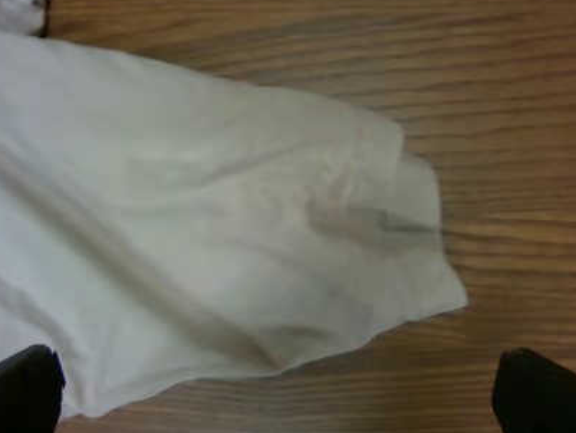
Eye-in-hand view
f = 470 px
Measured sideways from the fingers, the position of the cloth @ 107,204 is 0.101 metres to the left.
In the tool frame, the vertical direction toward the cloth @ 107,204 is down.
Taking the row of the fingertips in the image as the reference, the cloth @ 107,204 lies above it.
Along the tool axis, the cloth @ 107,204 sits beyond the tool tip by 0.176 metres.
